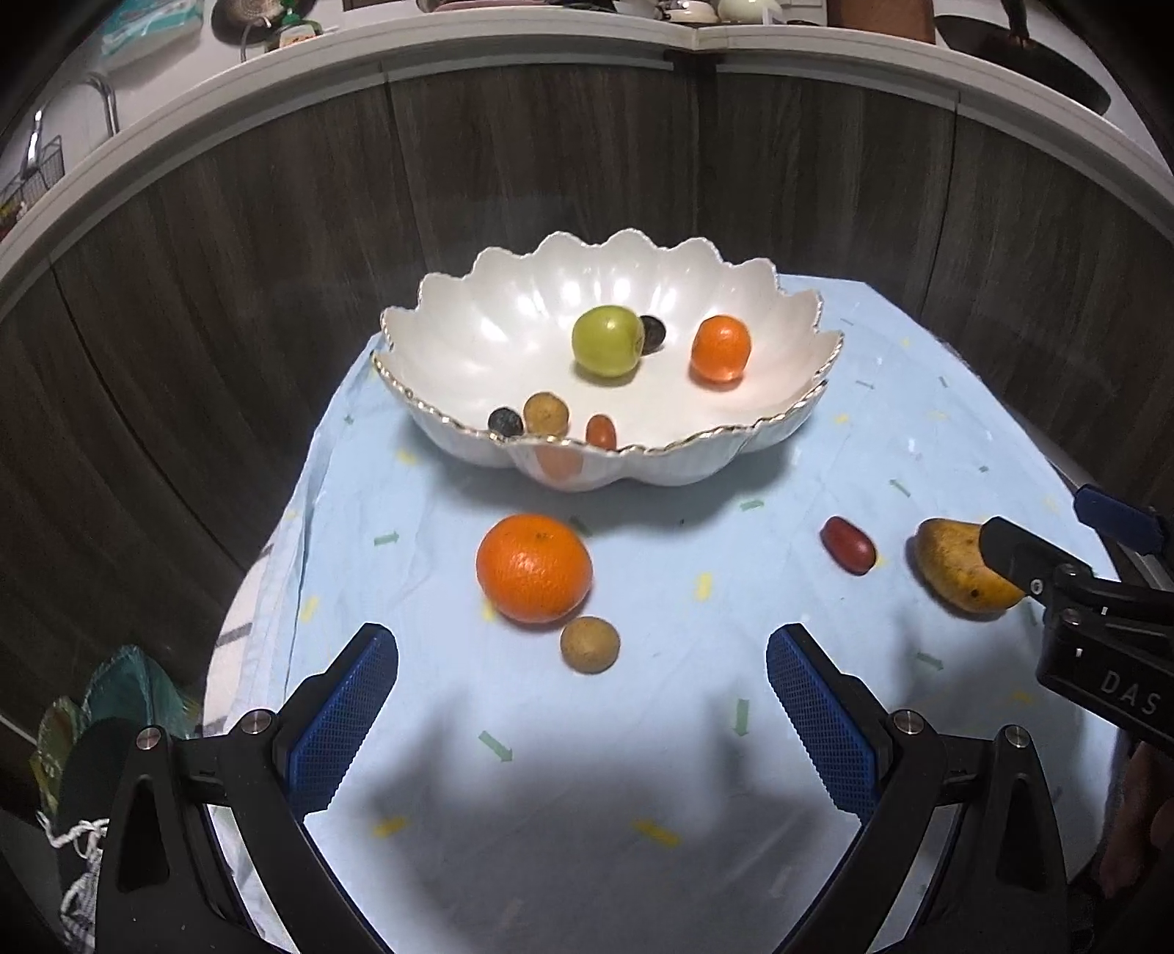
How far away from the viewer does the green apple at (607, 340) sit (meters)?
0.267 m

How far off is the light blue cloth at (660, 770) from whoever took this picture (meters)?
0.142 m

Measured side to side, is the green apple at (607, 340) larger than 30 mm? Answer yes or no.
yes

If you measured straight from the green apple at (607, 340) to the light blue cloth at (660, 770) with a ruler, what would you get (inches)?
9.2 in

